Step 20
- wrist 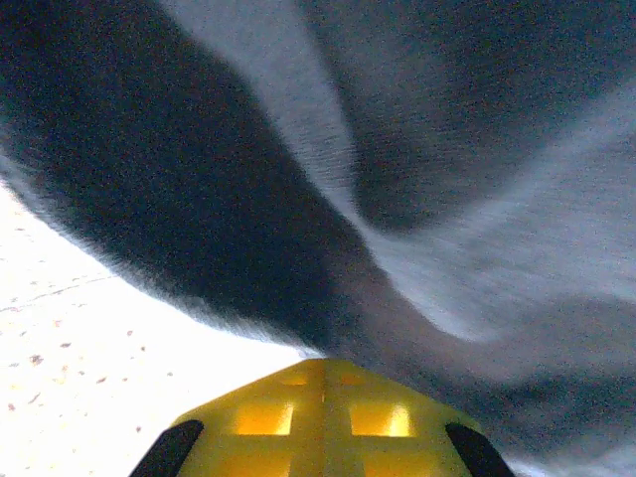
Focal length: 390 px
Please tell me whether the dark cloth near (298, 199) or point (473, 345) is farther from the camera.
point (473, 345)
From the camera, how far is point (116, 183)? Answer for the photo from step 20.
8.8 cm
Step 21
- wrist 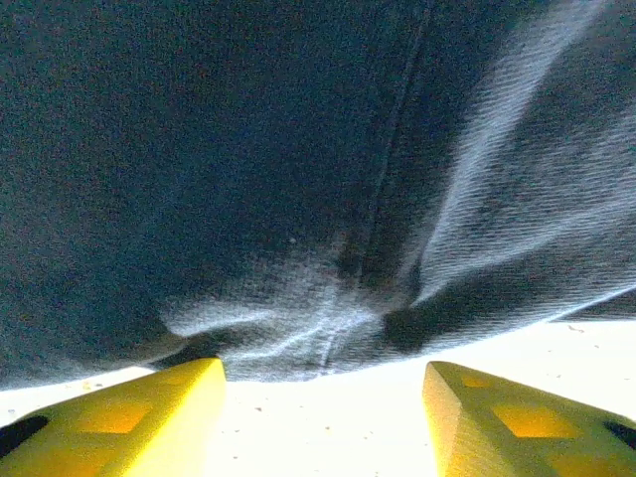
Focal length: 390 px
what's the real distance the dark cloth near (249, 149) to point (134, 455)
5.2 cm
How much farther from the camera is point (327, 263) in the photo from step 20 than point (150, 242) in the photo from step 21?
3.3 cm
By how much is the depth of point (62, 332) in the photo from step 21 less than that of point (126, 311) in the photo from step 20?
2.1 cm
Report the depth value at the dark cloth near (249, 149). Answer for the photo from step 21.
7.2 cm
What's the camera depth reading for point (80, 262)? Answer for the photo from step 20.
9.7 cm
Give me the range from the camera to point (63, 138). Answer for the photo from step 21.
7.5 cm
